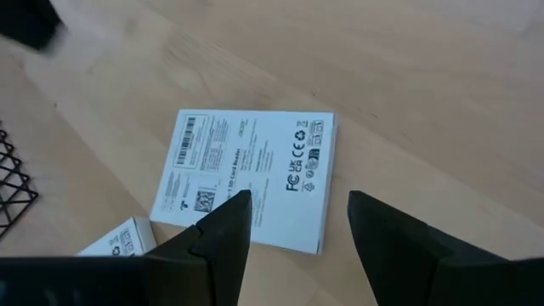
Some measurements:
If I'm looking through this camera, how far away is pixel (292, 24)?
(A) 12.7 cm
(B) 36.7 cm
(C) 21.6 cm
C
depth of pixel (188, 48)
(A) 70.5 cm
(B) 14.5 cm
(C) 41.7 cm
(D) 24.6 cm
D
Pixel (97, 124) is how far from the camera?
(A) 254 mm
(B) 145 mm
A
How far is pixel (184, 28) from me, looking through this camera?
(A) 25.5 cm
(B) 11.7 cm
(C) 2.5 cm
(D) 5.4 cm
A
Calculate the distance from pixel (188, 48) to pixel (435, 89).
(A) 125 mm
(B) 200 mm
B
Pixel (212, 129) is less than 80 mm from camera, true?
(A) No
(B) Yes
A
